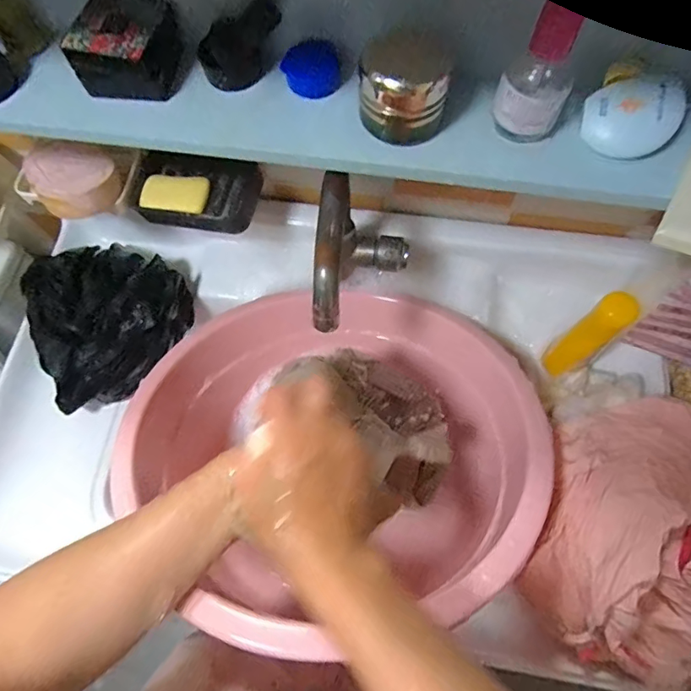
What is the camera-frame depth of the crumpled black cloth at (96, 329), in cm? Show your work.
Edge pixels: (31, 339), (193, 297)
True size across the line of sight ≈ 20.8 cm
Apparent size = √((193 − 31)² + (339 − 297)²) = 167 px
Focal length ≈ 480 px
Depth = focal length × true size ÷ apparent size = 480 × 20.8 ÷ 167 = 59.8 cm
